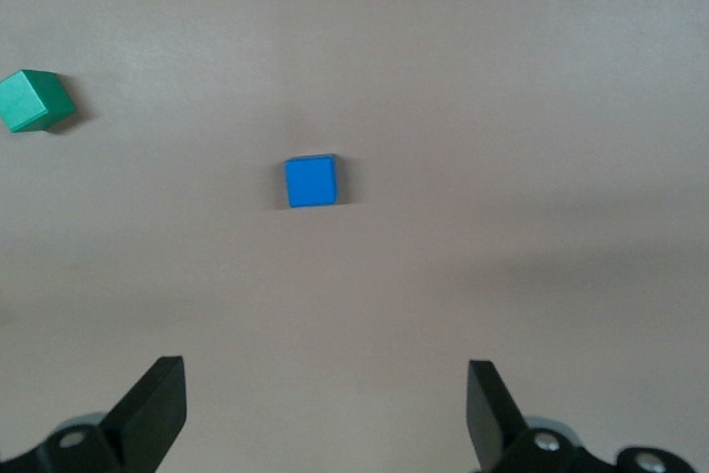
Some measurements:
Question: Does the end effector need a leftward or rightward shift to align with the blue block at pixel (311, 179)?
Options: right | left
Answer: left

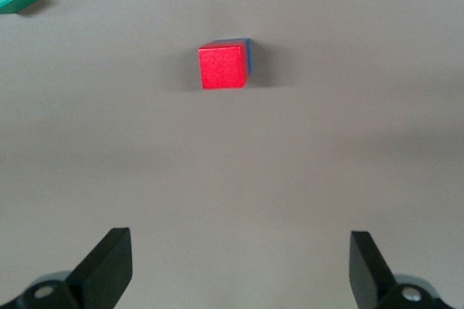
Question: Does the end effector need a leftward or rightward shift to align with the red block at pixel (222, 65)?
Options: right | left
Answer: left

